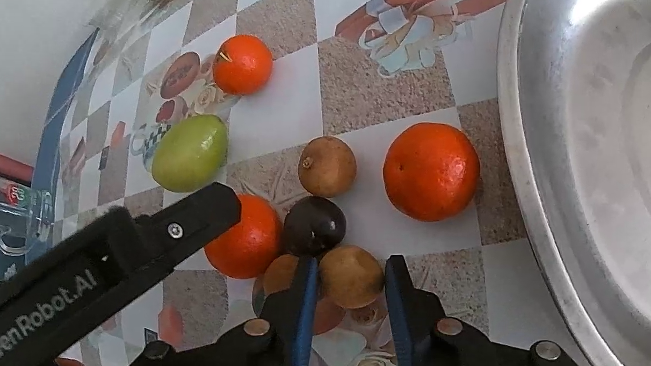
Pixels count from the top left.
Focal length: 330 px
- Tell me which is smaller in real life, the small brown fruit located at <326, 164> or the orange located at <431, 171>.
- the small brown fruit
- Without touching the camera, which way should the orange located at <431, 171> be moved sideways so that it's centred horizontally in the frame?
- left
- Toward the small brown fruit located at <326, 164>: must the orange located at <431, 171> shift left or right in the frame?
- left
